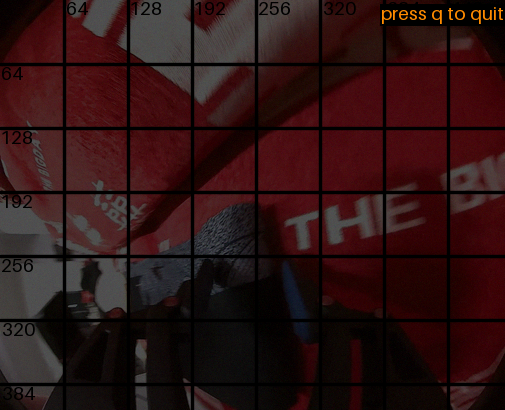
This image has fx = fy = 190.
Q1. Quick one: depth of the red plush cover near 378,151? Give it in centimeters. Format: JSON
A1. {"value_cm": 10.0}

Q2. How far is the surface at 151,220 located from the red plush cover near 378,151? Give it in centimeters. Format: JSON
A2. {"value_cm": 44.8}

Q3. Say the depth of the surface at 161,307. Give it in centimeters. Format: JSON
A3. {"value_cm": 7.3}

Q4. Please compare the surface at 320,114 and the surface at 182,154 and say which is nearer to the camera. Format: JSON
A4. {"value": "surface at 320,114"}

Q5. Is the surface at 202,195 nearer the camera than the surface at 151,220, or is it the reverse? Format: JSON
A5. {"value": "surface at 202,195"}

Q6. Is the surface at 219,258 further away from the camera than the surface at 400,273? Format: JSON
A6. {"value": true}

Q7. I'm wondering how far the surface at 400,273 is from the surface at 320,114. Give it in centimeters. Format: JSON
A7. {"value_cm": 12.9}

